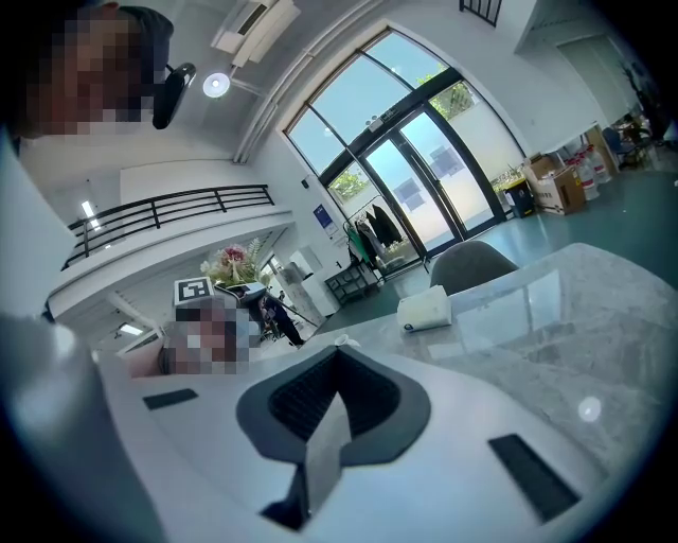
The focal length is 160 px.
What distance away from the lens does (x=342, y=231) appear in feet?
10.759

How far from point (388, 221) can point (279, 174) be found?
2.951 meters

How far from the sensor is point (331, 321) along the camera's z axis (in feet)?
10.510

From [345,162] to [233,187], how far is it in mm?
2575

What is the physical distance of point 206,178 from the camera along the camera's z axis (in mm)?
2706

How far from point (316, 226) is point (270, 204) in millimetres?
1419

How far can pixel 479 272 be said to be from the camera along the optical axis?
510 millimetres

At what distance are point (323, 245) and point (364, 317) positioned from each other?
192.2 centimetres

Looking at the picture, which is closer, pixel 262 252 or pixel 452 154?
pixel 452 154

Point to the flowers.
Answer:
(235, 259)

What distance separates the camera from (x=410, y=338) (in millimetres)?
391

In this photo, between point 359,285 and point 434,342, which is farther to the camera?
point 359,285

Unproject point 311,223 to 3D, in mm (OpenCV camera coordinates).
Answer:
(-617, -1042, 3579)

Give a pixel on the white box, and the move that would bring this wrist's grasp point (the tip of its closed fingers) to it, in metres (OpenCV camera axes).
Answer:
[426, 311], offset (0.226, 0.054, 0.257)

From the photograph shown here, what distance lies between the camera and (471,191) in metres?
2.097

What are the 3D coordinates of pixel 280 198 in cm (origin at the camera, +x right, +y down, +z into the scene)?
(-149.6, -177.9, 376.5)

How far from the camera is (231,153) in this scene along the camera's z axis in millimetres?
3278

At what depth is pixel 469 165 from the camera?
1.939m

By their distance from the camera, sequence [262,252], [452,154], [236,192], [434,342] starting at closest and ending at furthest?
1. [434,342]
2. [452,154]
3. [236,192]
4. [262,252]
